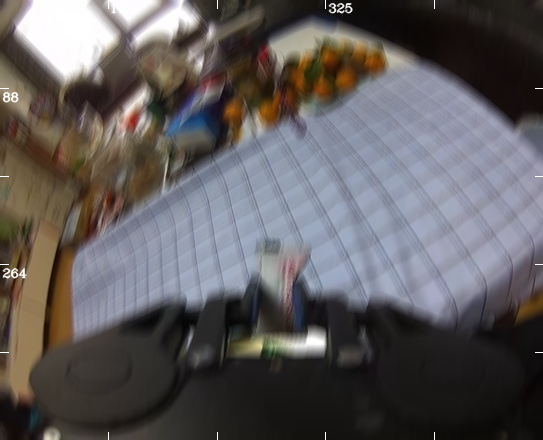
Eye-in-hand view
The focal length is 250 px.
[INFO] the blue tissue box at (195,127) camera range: 16.3 inches
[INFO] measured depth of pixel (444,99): 11.7 inches
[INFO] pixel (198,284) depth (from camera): 13.4 inches
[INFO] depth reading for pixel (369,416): 1.4 inches
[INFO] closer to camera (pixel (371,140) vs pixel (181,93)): pixel (371,140)
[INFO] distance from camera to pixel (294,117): 15.7 inches
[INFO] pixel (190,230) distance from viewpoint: 15.9 inches
